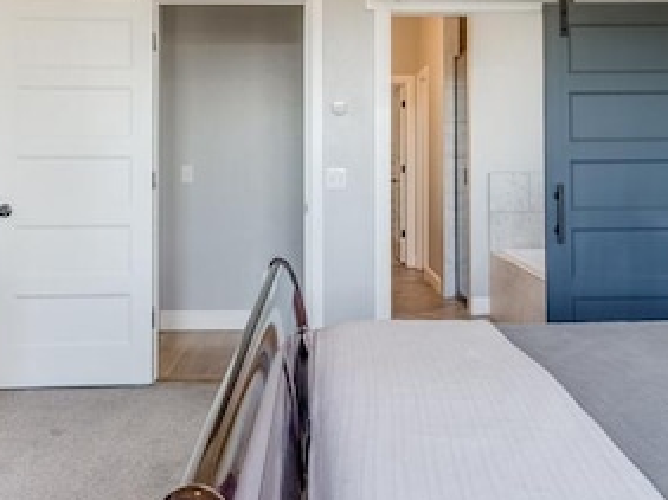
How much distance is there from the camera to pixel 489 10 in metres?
4.07

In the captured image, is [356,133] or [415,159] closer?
[356,133]

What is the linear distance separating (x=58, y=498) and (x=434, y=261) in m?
4.59

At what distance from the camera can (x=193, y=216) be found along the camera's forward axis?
5.67 meters

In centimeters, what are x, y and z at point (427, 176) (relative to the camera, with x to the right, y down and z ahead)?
(94, -74, 752)

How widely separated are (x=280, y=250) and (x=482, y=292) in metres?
1.59

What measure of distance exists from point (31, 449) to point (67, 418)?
1.19 feet

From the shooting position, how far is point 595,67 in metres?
3.99

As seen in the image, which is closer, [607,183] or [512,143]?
[607,183]

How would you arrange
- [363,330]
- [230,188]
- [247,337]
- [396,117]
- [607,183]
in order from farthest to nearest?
[396,117] > [230,188] > [607,183] > [363,330] > [247,337]

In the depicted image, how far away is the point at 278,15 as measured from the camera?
5.43 m

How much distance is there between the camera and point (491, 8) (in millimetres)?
4059

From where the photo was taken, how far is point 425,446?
4.25 ft

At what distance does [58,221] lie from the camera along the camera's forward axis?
4.23m

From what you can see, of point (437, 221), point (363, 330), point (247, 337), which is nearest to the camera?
point (247, 337)

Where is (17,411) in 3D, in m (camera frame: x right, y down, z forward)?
(-1.44, 0.71, 3.96)

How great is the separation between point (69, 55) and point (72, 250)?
3.31ft

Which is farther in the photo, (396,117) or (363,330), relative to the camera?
(396,117)

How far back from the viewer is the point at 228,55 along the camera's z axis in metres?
5.51

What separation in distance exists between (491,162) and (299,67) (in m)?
1.63

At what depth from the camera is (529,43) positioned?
570 cm

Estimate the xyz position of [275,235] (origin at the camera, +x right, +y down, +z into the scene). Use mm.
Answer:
(-392, -124, 5633)

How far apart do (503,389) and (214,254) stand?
14.1 ft
